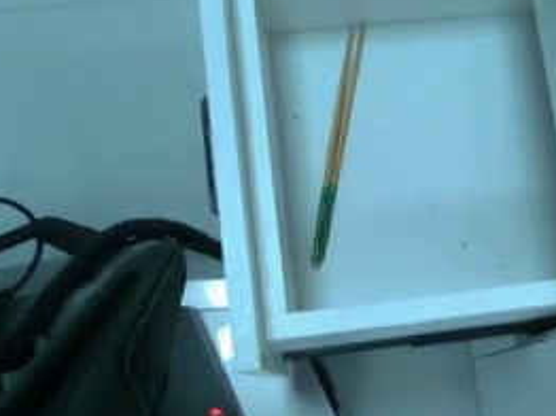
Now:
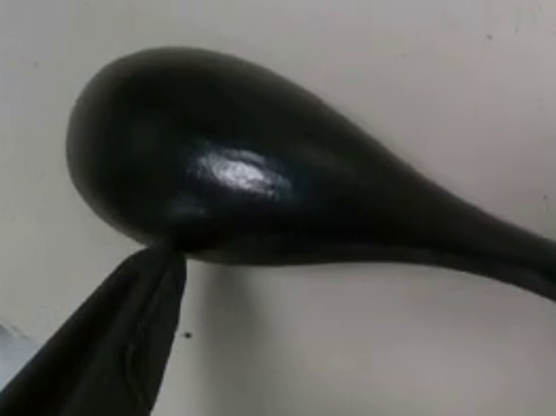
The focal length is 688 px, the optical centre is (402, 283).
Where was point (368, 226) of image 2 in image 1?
out of view
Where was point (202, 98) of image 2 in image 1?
out of view
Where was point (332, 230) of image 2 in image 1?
out of view
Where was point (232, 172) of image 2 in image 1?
out of view
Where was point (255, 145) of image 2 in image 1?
out of view
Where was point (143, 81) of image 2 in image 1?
out of view
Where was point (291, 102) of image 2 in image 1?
out of view
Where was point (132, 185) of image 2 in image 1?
out of view
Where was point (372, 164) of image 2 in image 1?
out of view
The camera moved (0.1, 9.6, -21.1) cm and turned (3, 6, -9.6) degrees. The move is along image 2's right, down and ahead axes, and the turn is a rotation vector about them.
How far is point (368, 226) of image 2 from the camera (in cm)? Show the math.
In image 1: out of view, so can't triangulate
Depth by eye ~ 13.2 cm
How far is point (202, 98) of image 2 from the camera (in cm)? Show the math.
In image 1: out of view, so can't triangulate
Depth by eye ~ 12.7 cm
